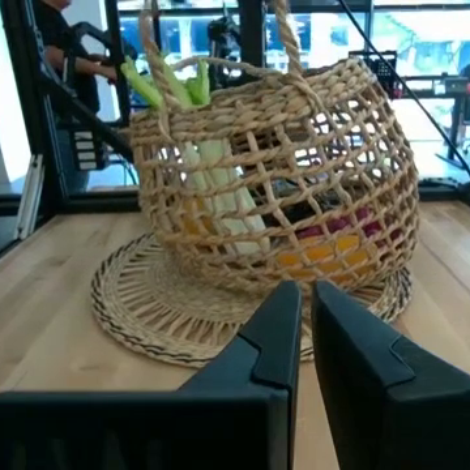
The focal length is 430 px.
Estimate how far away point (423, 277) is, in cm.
47.8
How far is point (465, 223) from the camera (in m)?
0.62
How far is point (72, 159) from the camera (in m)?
0.79
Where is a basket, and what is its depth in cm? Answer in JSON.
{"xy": [303, 131], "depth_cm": 32.1}
